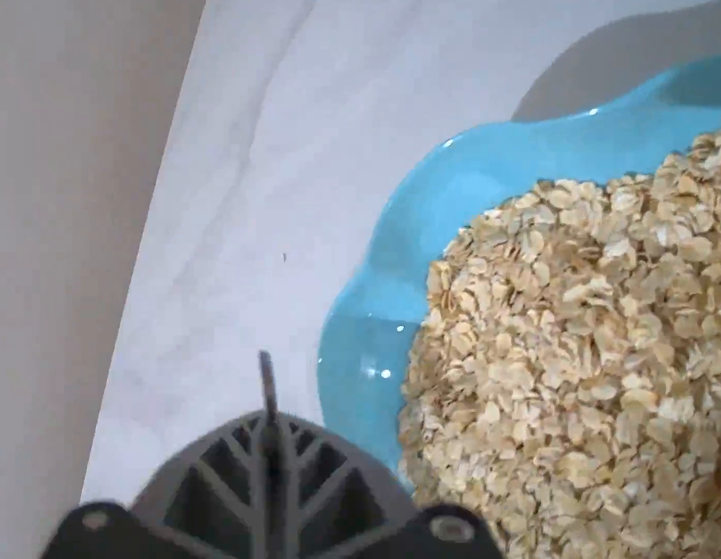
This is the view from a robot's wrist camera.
From where the camera stands, is the surface at (5, 373) or the surface at (334, 437) closer?
the surface at (334, 437)
Estimate the camera's range to the surface at (354, 111). I need it in inches.
13.9 inches
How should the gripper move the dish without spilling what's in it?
Grip it firmly by the rim and keep it level while moving slowly.
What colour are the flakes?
Pale beige
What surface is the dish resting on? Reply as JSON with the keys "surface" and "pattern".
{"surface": "white tabletop", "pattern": "faint grey marbling"}
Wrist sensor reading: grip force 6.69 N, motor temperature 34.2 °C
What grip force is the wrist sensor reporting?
6.69 N
In this photo, does the blue bowl located at (364, 289) lie less than 20 inches from the point the shot was taken from?
yes
